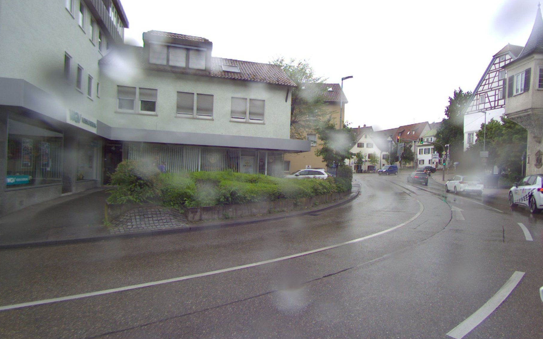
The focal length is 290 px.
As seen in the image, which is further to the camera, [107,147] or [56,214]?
[107,147]

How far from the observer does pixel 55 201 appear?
33.3 feet

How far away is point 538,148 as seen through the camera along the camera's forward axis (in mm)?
20342

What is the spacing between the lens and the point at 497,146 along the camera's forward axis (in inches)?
1225

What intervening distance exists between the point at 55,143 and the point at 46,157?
2288 mm

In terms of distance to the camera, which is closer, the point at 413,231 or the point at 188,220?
the point at 413,231

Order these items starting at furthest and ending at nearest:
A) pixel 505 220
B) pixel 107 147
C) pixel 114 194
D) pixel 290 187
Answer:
pixel 107 147
pixel 290 187
pixel 505 220
pixel 114 194

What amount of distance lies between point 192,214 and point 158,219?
1017 millimetres

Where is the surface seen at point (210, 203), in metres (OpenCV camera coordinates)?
(-1.95, 1.07, 9.46)

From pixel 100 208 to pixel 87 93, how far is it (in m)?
8.07

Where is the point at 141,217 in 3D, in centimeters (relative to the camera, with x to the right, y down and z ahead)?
(-355, 126, 798)

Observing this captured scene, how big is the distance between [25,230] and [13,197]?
103 inches

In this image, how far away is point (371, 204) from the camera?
1384 cm

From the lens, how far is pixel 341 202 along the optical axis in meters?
14.7

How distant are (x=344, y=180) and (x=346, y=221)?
287 cm

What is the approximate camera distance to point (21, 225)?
7.15 m

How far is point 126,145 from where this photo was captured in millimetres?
17064

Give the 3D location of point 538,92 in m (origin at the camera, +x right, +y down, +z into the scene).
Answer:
(17.70, -4.94, 19.64)

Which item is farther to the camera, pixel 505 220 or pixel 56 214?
pixel 505 220

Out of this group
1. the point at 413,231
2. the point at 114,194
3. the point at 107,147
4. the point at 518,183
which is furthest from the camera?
the point at 107,147

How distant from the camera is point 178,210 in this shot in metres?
8.89

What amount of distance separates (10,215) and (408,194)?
19.6m

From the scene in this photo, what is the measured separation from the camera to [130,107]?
1697 centimetres
